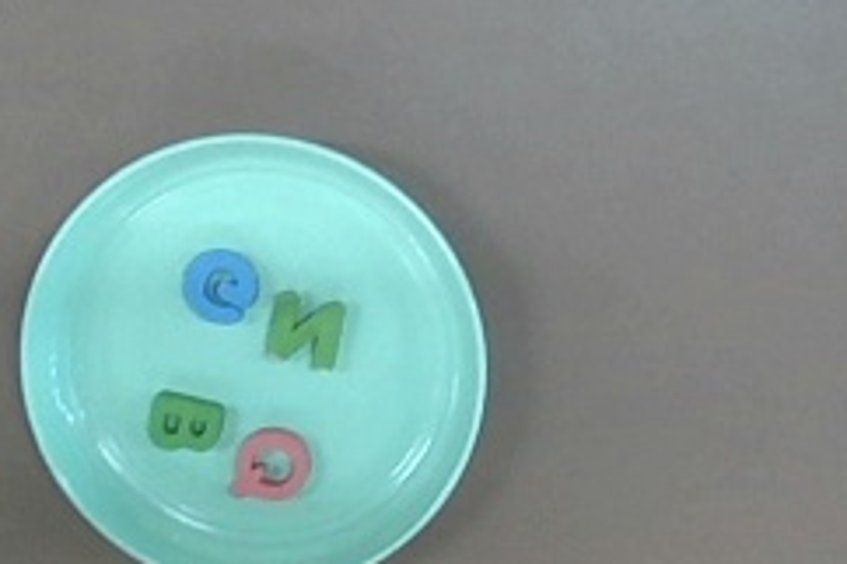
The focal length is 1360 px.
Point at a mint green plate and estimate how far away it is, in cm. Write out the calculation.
Location: (253, 331)
Edge pixels: (22, 362), (484, 362)
Size in pixels = 484 − 22 = 462 px
True size ≈ 19.7 cm
Depth = focal length × true size ÷ size in pixels = 1360 × 19.7 ÷ 462 = 58.0 cm
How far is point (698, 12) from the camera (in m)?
0.561
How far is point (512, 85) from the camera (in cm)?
57.0
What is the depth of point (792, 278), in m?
0.586
